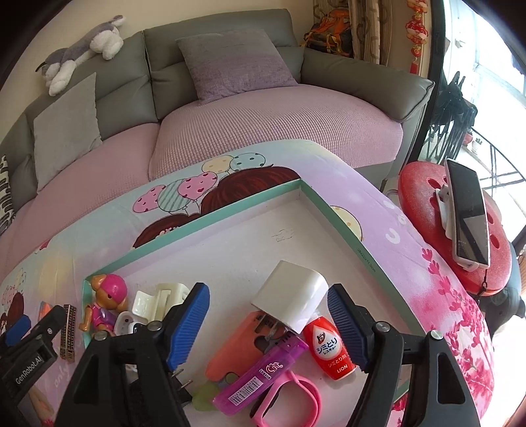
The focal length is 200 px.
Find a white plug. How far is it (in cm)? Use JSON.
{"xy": [289, 299], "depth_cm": 12.4}
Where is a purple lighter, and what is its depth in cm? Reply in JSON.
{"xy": [259, 374], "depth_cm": 11.2}
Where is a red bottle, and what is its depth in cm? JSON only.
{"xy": [328, 344], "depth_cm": 12.7}
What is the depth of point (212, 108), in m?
0.519
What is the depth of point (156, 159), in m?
0.410
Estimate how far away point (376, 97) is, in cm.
52.2
